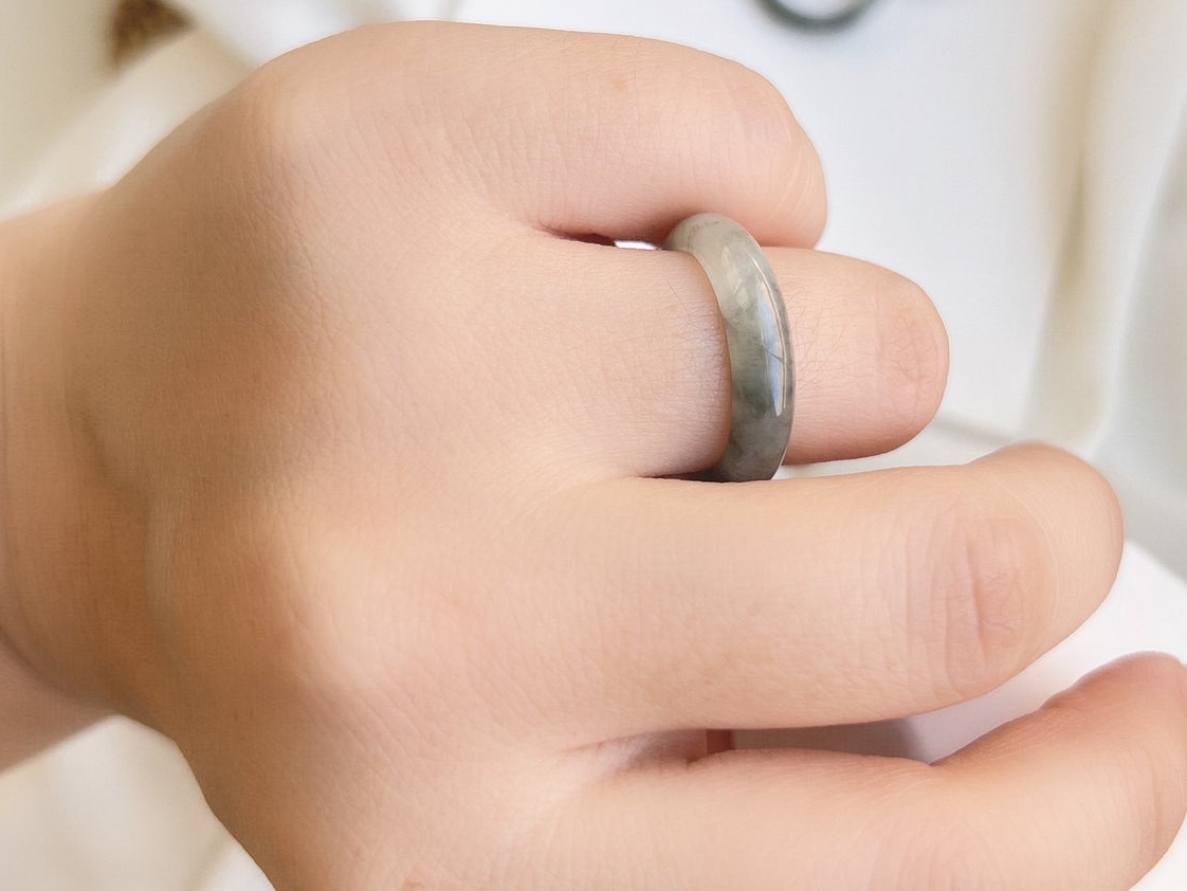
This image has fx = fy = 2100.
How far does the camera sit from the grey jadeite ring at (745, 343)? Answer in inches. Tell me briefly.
The grey jadeite ring at (745, 343) appears at a camera distance of 6.5 in.
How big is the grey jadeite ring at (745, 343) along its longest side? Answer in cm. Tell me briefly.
End to end, the grey jadeite ring at (745, 343) spans about 2.1 cm.
